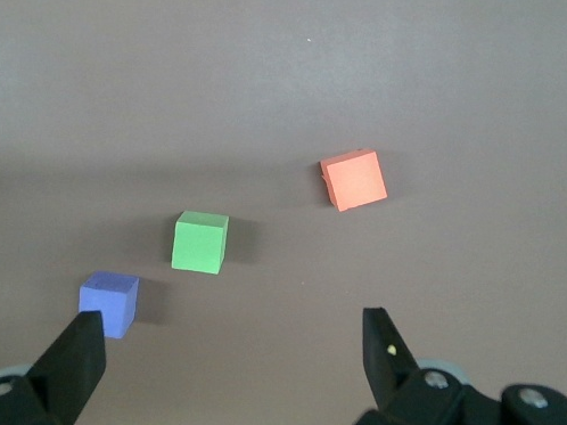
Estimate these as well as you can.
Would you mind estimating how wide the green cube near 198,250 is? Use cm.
About 6.1 cm across.
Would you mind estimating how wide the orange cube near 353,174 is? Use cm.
About 6.6 cm across.
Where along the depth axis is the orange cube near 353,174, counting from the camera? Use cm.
Estimated at 52.8 cm.
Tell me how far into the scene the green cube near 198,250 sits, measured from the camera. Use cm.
The camera is 54.1 cm from the green cube near 198,250.
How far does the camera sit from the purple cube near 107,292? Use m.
Looks like 0.547 m.
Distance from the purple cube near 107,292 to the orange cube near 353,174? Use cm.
About 33.7 cm.
